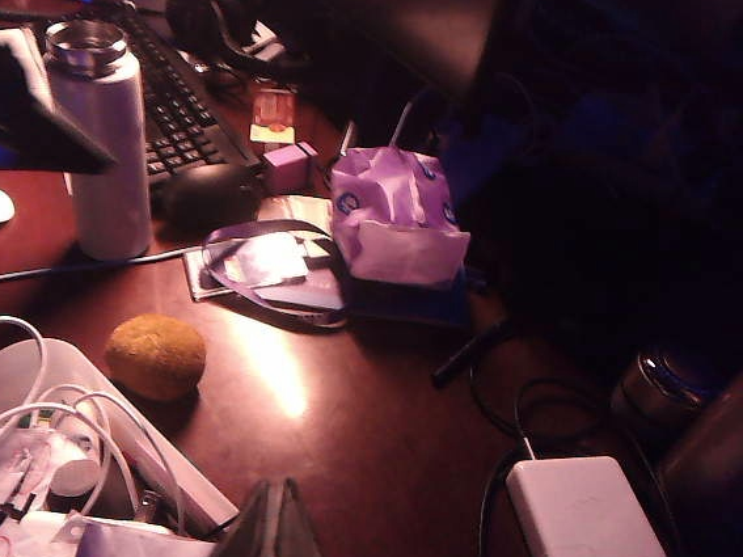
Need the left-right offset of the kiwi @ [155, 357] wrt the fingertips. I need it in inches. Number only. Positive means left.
+4.7
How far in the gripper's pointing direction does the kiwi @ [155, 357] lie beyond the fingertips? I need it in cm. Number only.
25.5
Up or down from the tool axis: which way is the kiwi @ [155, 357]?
down
